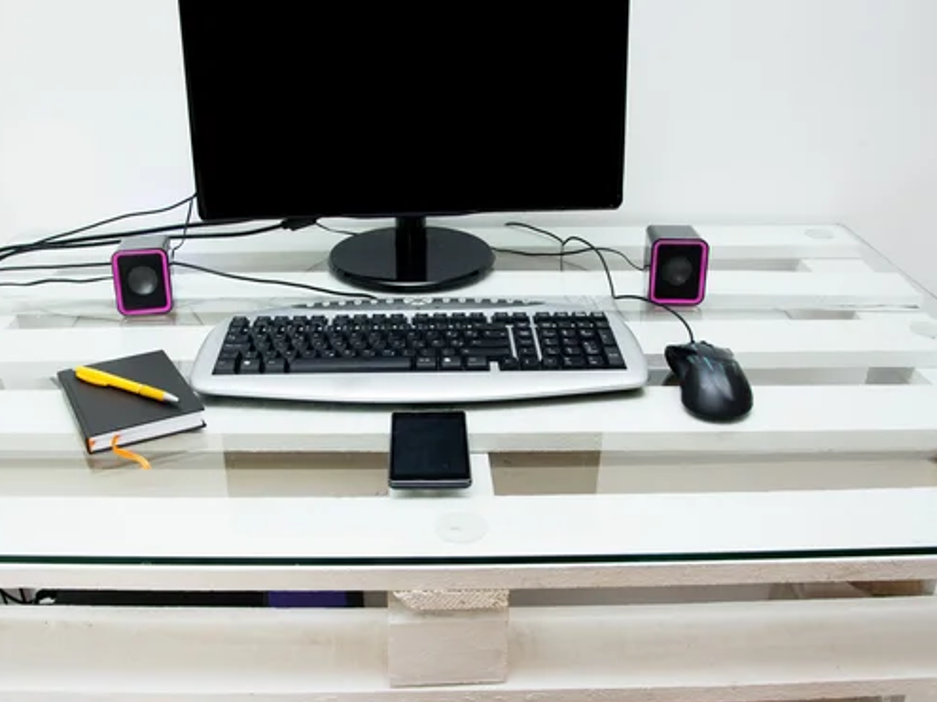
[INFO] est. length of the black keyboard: 0.45 m.
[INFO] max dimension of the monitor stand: 0.20 m.
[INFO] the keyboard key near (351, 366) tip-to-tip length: 0.12 m.
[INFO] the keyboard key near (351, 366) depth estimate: 1.32 m.
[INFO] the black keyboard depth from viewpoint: 1.33 m.
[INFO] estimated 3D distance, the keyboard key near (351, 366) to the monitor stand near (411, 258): 0.29 m.
